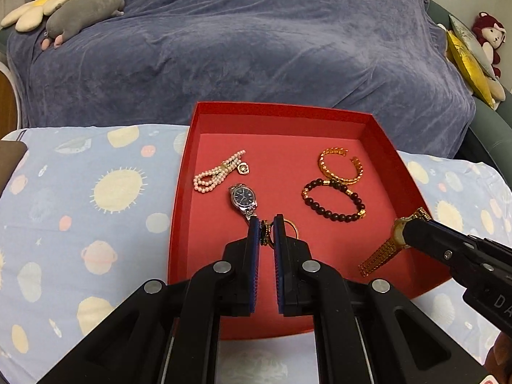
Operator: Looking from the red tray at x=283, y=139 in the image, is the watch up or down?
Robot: Down
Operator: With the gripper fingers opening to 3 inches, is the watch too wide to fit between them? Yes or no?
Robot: No
